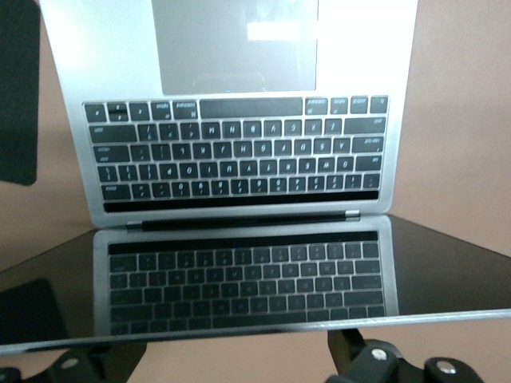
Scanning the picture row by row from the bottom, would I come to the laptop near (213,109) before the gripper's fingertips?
no
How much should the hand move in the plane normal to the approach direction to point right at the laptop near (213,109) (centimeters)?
left: 2.9, then up: 12.8
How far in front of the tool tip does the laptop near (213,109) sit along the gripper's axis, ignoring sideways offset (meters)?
0.122
